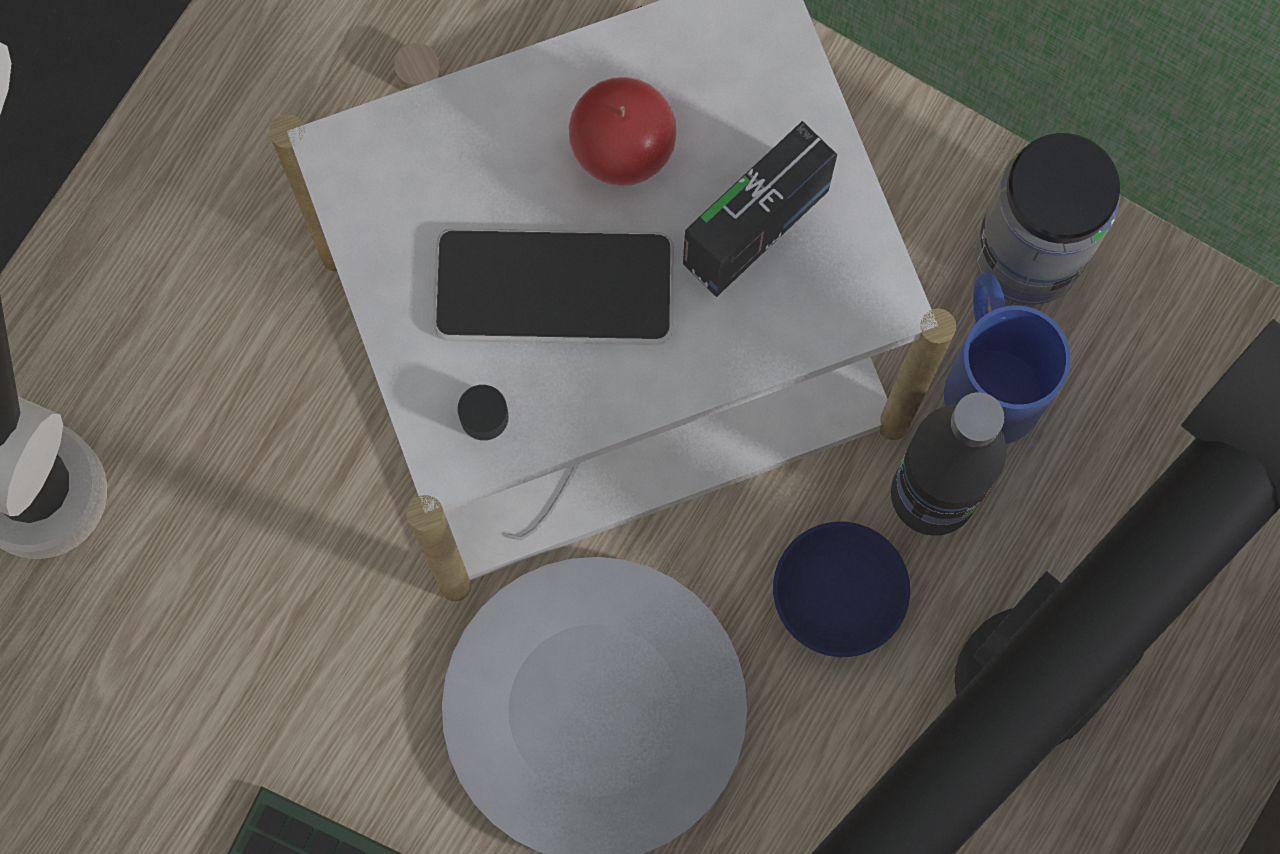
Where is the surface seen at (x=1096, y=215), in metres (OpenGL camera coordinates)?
(0.294, 0.136, -1.619)

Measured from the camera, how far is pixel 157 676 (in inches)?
67.11

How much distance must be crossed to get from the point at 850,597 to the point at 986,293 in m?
0.227

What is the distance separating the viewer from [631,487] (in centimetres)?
171.7

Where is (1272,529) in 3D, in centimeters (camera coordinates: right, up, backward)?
(43.5, -7.1, -173.0)

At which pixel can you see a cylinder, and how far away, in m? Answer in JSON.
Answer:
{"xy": [416, 65], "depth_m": 1.776}

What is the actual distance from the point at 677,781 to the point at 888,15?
3.287 feet

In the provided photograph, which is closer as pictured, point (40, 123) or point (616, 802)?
point (616, 802)

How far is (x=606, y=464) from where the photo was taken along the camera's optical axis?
1.721 meters

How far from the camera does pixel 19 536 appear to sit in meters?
1.690

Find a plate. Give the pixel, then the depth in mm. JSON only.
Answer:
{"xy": [594, 708], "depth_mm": 1697}

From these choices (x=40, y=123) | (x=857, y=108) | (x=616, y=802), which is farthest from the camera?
(x=40, y=123)

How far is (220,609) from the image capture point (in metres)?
1.715

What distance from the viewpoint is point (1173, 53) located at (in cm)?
215.9

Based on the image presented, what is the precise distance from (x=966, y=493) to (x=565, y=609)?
0.963 feet

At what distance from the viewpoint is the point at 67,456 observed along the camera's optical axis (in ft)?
5.586

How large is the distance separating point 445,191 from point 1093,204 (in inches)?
16.72

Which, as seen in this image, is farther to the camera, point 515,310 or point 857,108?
point 857,108

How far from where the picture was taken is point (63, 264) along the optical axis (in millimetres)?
1769
